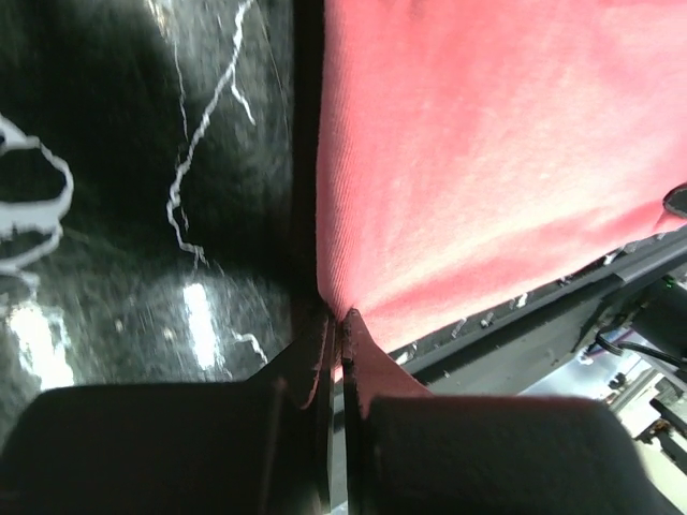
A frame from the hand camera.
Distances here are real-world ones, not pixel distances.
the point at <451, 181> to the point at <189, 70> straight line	8.8 cm
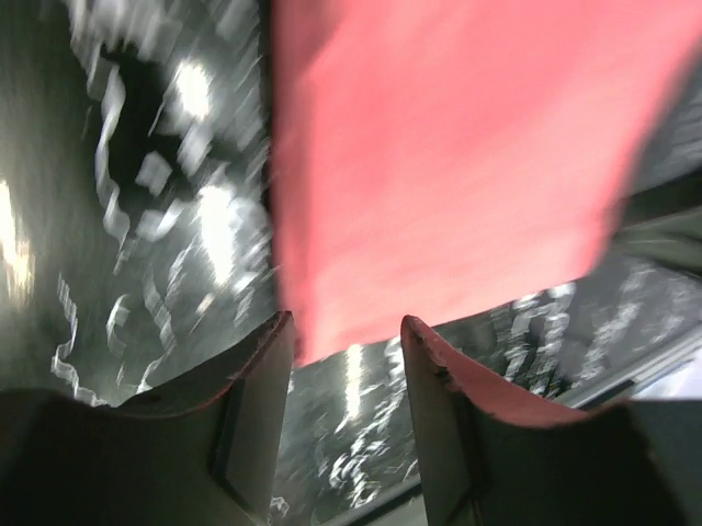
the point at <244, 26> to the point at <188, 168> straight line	6.0 cm
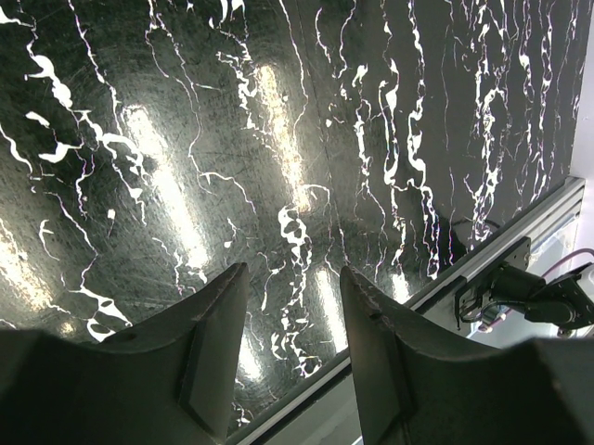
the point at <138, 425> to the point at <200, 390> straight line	2.5 cm
